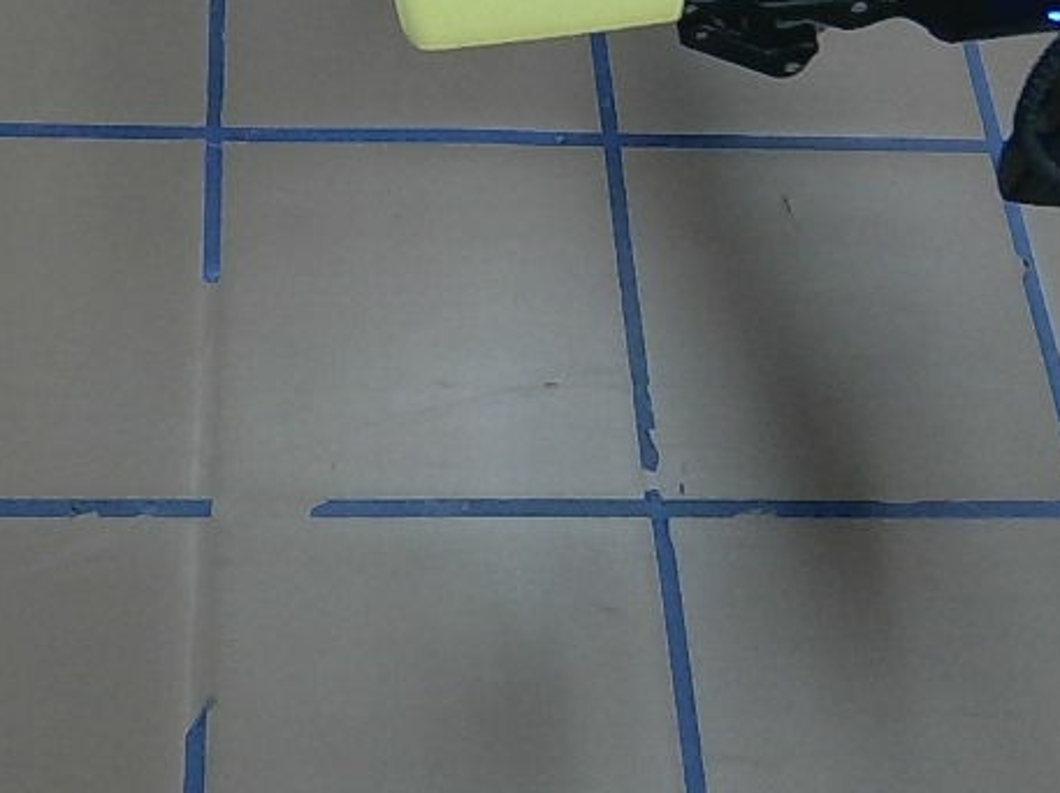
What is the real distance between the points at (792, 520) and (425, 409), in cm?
20.4
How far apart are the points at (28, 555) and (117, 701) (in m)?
0.090
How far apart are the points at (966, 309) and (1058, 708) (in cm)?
23.0
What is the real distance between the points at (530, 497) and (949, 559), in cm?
22.6
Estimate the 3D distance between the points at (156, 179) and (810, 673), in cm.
45.1
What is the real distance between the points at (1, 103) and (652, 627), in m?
0.486
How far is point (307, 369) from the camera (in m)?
0.895
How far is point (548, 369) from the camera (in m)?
0.903
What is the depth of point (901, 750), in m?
0.806
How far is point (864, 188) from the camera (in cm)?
97.3
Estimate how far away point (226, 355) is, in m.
0.898
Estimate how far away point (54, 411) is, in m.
0.872
